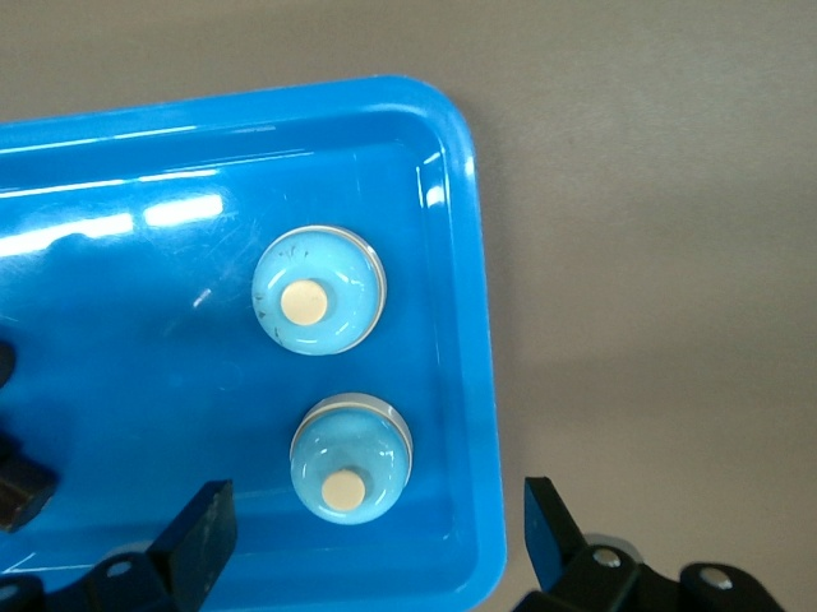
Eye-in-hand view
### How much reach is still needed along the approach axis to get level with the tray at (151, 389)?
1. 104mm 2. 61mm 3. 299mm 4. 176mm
1

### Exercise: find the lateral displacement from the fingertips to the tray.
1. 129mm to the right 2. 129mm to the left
2

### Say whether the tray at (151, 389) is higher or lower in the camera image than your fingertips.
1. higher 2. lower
1

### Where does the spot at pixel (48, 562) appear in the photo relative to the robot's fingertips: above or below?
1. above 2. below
2

